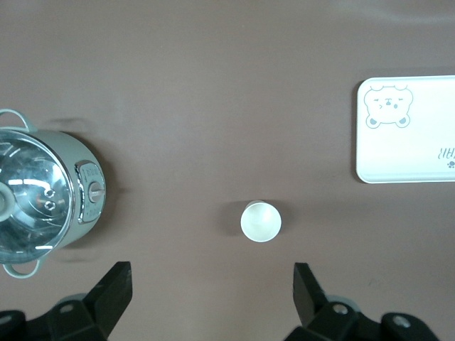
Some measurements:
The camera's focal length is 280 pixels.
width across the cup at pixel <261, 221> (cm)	8
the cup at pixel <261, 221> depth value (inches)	22
